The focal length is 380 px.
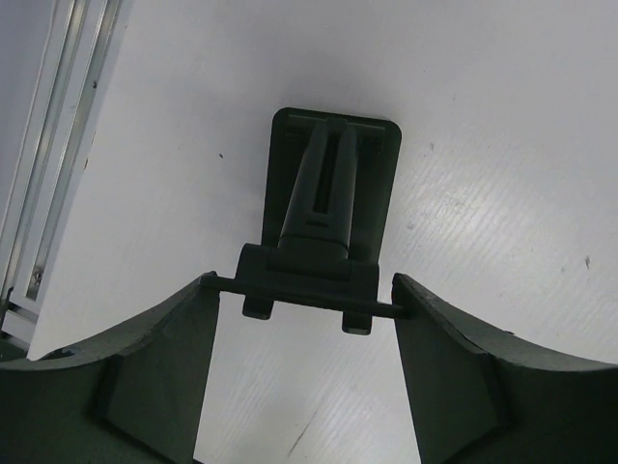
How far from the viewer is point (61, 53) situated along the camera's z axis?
23.6cm

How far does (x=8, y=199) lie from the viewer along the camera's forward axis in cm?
26.9

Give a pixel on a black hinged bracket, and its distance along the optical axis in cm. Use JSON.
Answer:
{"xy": [328, 214], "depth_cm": 14.6}

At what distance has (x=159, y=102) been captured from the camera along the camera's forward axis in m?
0.215

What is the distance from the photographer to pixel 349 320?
13.2 centimetres

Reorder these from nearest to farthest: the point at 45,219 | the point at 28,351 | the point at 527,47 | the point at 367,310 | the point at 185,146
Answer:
the point at 367,310 → the point at 527,47 → the point at 185,146 → the point at 45,219 → the point at 28,351

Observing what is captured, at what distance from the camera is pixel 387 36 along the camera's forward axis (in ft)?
0.629

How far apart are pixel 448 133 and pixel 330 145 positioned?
0.070 meters

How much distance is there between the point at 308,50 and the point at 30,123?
19.6cm

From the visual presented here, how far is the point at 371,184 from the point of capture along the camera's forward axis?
7.97 inches

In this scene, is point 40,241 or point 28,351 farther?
point 28,351

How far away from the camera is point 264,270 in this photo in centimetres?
12.9

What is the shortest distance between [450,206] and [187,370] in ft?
0.545

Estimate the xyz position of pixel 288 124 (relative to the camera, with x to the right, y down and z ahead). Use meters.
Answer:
(-0.012, -0.059, 0.198)

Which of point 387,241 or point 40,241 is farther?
point 40,241

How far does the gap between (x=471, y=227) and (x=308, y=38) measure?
0.449ft

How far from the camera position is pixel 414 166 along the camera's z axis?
8.25 inches

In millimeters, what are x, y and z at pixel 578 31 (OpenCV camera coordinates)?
(130, -100, 181)

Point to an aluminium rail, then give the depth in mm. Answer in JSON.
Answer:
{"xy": [58, 145], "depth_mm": 248}
